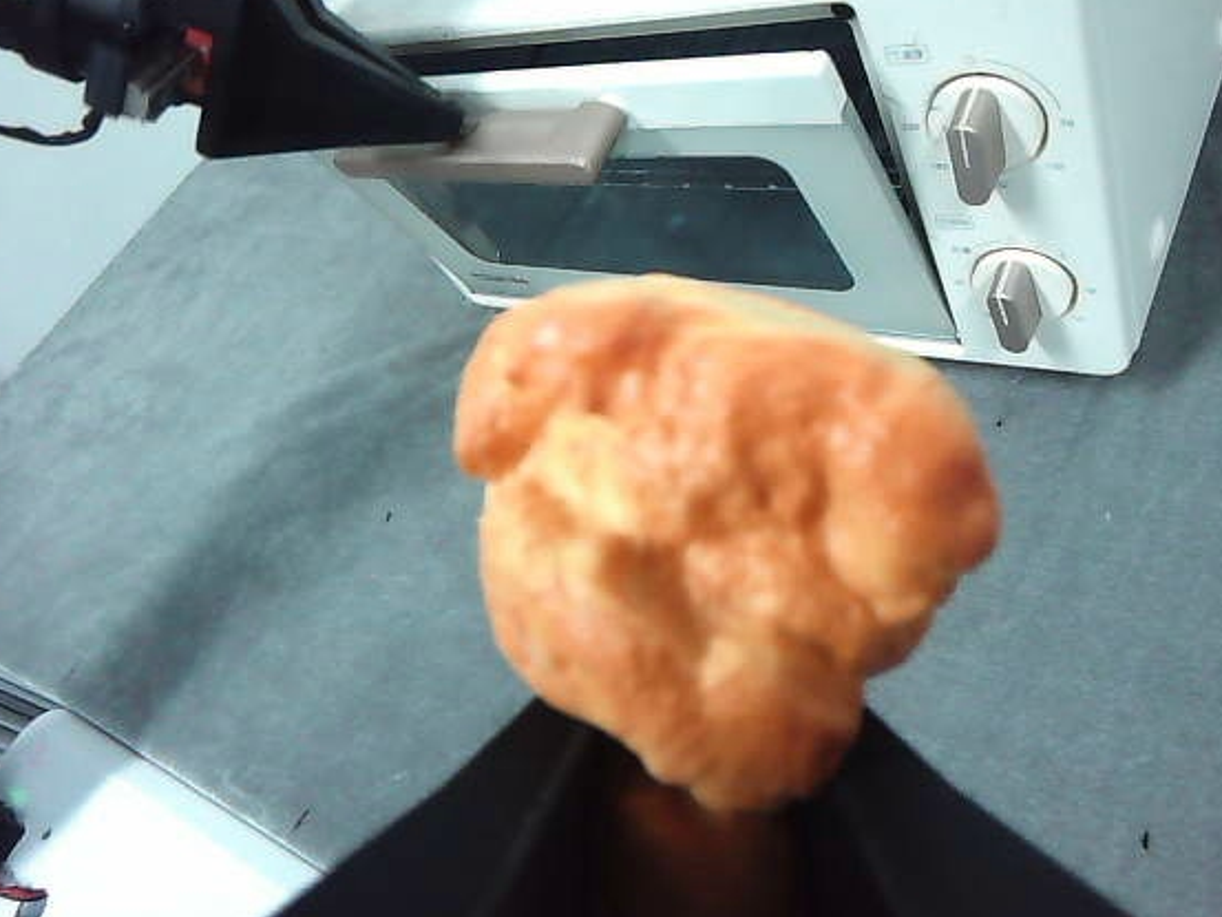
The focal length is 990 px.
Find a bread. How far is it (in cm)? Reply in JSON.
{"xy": [721, 533], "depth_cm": 8.1}
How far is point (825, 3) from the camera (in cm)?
29.6
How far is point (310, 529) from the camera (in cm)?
56.6
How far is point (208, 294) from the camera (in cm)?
77.2
